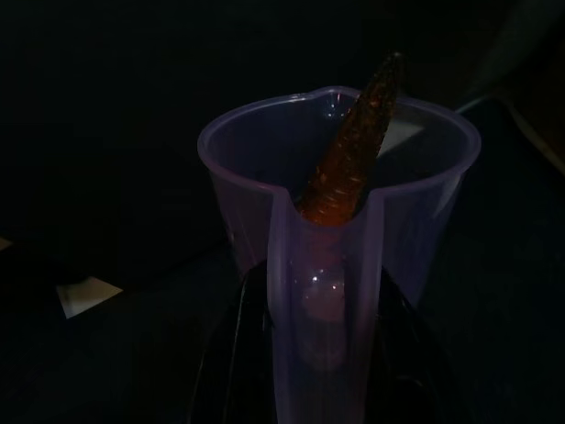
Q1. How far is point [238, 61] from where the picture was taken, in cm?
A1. 31.0

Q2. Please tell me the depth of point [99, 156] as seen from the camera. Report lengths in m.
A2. 0.318

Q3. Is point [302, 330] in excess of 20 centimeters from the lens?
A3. No.

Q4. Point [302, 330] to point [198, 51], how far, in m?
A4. 0.257

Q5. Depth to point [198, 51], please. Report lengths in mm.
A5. 283

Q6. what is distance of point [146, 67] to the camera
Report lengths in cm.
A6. 27.1

